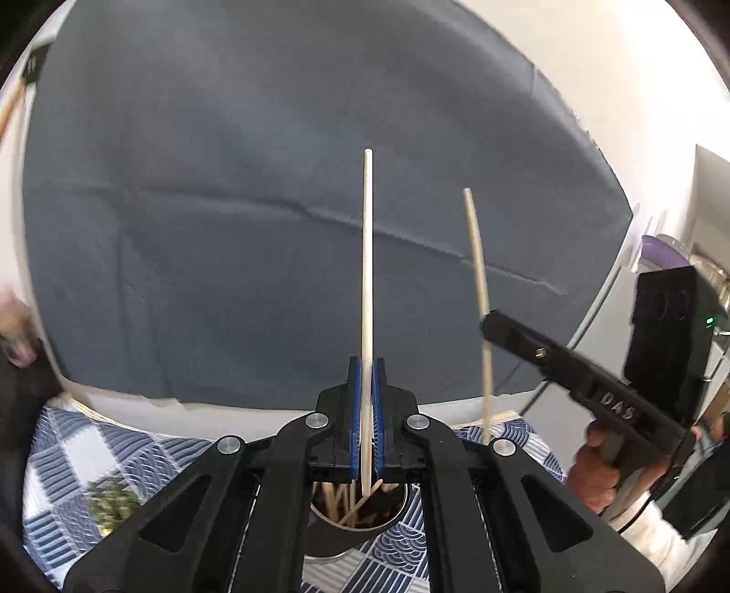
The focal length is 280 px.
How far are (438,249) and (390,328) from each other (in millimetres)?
123

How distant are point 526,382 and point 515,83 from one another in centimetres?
72.0

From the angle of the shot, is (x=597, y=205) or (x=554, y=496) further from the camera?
(x=597, y=205)

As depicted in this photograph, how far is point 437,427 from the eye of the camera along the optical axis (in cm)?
7.4

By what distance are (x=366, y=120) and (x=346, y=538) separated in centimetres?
36.8

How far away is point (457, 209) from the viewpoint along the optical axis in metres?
0.311

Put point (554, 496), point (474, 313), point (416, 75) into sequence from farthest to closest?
point (474, 313) > point (416, 75) > point (554, 496)

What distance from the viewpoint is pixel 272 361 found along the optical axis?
13.59 inches

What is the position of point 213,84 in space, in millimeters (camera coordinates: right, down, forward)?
(-131, -185, 164)

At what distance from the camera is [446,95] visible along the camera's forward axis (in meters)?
0.231

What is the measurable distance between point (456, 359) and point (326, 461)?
0.447m

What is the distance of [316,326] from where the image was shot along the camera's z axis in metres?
0.336

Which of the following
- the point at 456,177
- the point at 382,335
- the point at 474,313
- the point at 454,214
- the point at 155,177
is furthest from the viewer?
the point at 474,313

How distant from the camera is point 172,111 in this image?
162 millimetres

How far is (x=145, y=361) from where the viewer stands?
28.2cm

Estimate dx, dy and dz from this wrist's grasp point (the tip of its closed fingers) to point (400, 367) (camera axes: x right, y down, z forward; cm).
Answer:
(5.8, 7.5, 30.1)

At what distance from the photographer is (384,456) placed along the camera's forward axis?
0.219 ft

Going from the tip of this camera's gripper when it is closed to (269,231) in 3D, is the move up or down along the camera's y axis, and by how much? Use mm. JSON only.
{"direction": "up", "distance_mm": 99}

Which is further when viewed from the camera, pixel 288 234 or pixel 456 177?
pixel 456 177

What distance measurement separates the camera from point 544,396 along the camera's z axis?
77.1 centimetres

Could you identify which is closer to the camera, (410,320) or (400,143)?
(400,143)

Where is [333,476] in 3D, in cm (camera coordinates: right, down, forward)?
(-0.8, 4.9, 6.5)

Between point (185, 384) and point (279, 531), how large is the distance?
1.224ft

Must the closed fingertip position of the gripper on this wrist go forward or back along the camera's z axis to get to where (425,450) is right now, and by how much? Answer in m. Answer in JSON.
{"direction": "back", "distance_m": 0.063}

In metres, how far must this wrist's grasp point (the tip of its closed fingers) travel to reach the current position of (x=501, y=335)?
0.084

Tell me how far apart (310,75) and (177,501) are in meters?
0.286

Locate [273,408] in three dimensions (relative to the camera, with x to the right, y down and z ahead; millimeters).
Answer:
(-142, 172, 399)
